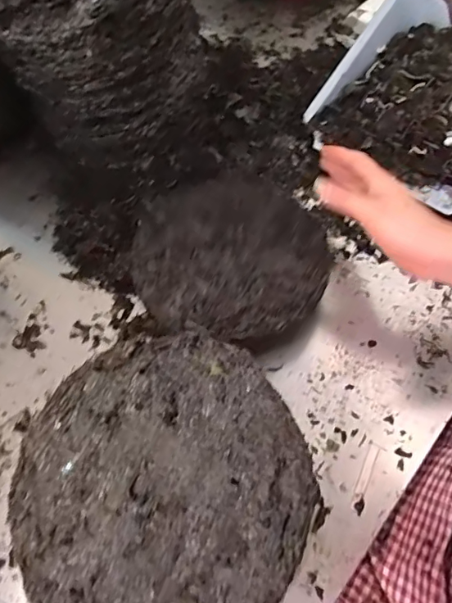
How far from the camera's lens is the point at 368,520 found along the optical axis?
0.435 meters

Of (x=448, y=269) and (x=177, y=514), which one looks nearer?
(x=177, y=514)

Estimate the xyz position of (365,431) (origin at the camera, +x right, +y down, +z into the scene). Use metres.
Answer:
(0.128, 0.117, 0.465)

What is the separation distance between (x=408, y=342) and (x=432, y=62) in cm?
34.3

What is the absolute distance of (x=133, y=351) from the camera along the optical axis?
386 millimetres

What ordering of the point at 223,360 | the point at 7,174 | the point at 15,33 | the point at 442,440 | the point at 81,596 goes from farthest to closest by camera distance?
the point at 7,174 → the point at 442,440 → the point at 15,33 → the point at 223,360 → the point at 81,596

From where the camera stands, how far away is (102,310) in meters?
0.536

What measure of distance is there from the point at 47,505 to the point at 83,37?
0.370 m

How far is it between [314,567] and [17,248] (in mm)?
447

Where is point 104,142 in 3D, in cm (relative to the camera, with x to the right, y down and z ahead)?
(-13.2, -17.2, 52.4)

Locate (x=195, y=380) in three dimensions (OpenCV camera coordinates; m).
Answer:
(-0.023, 0.057, 0.374)

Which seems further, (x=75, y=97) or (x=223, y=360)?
(x=75, y=97)

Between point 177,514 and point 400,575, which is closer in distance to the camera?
point 177,514

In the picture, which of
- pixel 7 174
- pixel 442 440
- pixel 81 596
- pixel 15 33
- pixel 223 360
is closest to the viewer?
pixel 81 596

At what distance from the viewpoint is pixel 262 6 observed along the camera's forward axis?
74.1 cm

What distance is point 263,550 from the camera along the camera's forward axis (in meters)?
0.317

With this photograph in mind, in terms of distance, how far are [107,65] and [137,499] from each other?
1.201 feet

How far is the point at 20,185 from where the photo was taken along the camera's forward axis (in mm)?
616

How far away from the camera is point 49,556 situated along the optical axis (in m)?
0.324

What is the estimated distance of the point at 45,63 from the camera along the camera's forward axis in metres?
0.440

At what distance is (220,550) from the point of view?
31.9 cm

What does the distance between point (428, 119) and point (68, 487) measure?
519 millimetres

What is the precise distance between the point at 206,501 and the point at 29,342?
0.932ft
